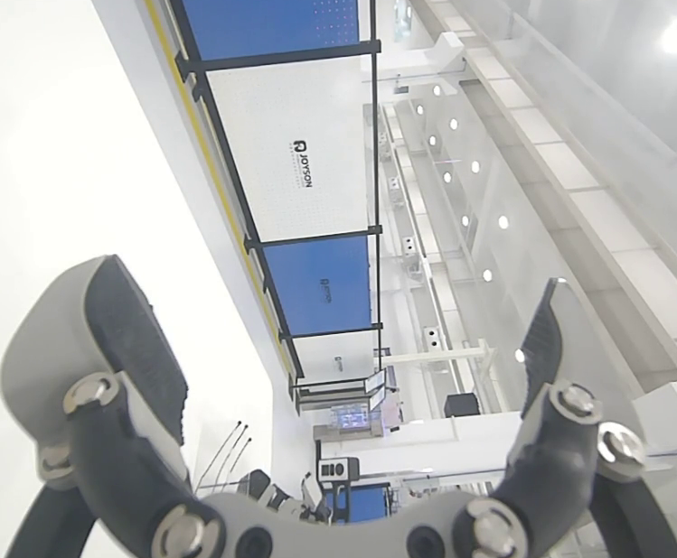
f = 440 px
In this photo, of the spot at <183, 323> and the spot at <662, 265>, the one closer to the camera is the spot at <183, 323>.
Between the spot at <348, 73> and the spot at <655, 252>, the one lying at greater depth is the spot at <655, 252>.
As far as I can tell, the spot at <264, 32> is 2.1 m from the camera.
The spot at <183, 323> and the spot at <655, 252> are 4.0 m apart.
Seen from the camera, of the spot at <587, 274> and the spot at <389, 192> the further one is the spot at <389, 192>.
